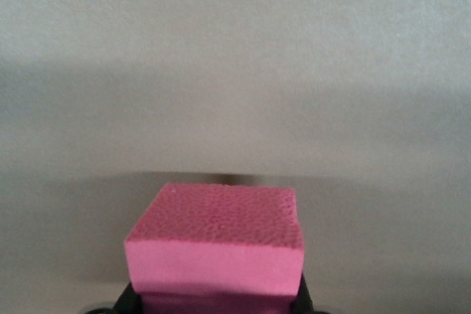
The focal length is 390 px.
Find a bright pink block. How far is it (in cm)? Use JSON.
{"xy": [216, 249], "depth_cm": 12.2}
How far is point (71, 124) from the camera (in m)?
0.202
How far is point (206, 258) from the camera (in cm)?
12.3
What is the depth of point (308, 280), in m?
0.230
